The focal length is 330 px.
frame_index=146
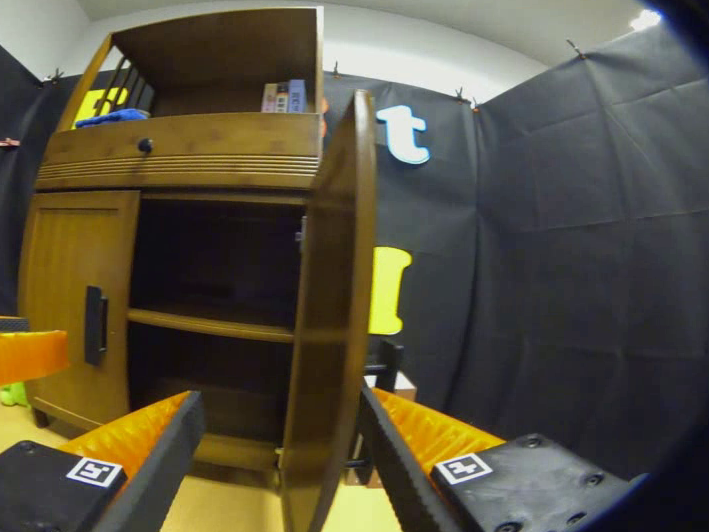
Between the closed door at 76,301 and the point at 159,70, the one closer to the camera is the closed door at 76,301.
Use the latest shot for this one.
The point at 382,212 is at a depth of 104.9 cm.
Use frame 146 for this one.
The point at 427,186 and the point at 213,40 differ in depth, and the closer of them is the point at 213,40.
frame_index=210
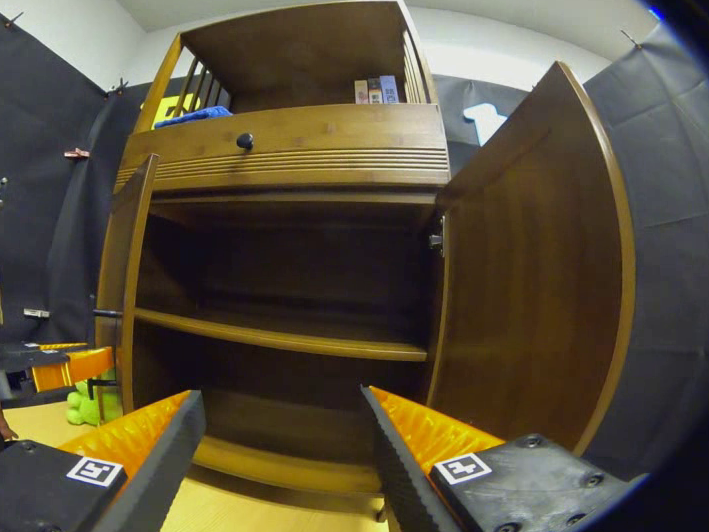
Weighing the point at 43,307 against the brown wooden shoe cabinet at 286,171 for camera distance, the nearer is the brown wooden shoe cabinet at 286,171.
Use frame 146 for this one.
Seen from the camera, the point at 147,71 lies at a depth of 68.9 cm.
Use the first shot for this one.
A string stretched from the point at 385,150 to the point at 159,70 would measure 83.9 cm.
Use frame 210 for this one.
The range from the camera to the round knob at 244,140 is 41.8 cm.
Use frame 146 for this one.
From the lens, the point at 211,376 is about 74.8 cm away.
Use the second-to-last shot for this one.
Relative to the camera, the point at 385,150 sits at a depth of 106.5 cm.
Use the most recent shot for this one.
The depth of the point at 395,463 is 9.2 cm.
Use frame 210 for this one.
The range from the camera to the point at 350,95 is 85.2 cm.
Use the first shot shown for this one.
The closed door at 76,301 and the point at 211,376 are 46.0 cm apart.
